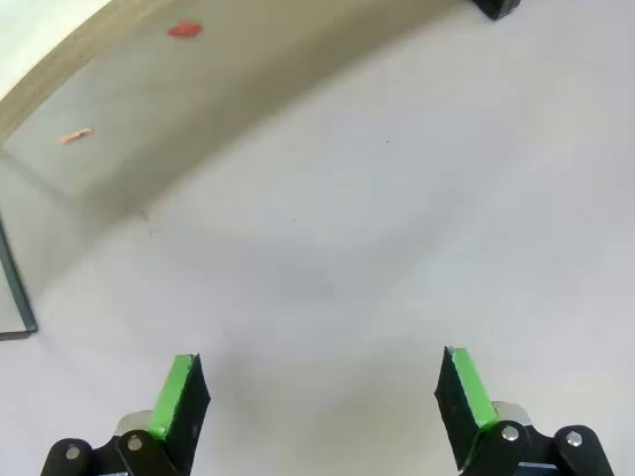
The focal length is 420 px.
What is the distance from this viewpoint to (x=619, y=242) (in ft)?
0.717

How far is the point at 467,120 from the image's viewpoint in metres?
0.239

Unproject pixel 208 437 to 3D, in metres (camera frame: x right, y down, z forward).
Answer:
(-0.068, 0.123, 0.233)

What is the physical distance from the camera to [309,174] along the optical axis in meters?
0.245

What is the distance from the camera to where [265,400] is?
0.232m

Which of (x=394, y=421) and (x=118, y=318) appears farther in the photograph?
(x=118, y=318)

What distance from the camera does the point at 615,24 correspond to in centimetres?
23.4

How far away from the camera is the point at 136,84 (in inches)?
10.55

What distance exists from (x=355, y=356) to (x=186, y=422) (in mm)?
134

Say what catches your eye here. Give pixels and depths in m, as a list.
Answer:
- red scrap (184, 28): 0.270 m
- pink scrap (76, 136): 0.269 m

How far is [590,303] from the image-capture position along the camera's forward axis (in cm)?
21.7

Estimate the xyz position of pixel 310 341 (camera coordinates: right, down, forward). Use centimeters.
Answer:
(-0.4, 5.9, 23.3)

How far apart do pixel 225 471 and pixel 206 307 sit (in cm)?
10.6

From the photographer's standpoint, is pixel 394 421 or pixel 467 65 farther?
pixel 467 65

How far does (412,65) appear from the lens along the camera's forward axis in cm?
24.7

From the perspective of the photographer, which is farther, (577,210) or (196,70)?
(196,70)

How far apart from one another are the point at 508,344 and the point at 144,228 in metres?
0.234

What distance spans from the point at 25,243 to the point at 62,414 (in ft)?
0.428
